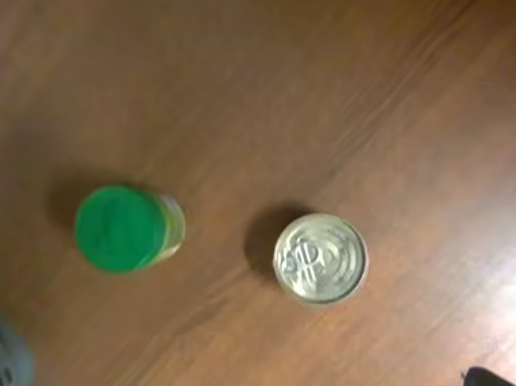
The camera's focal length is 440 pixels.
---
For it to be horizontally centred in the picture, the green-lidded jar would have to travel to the right.
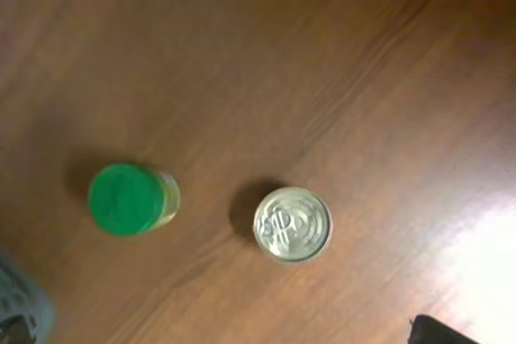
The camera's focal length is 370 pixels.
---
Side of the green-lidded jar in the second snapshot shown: left.
